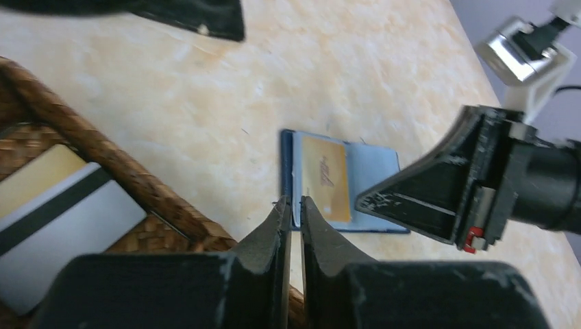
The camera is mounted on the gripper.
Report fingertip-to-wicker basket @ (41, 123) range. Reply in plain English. Measured from the fingertips, the wicker basket is 20.2 cm away.
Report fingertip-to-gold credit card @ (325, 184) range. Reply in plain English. Measured from the fingertips, the gold credit card @ (325, 184) is 15.3 cm away.
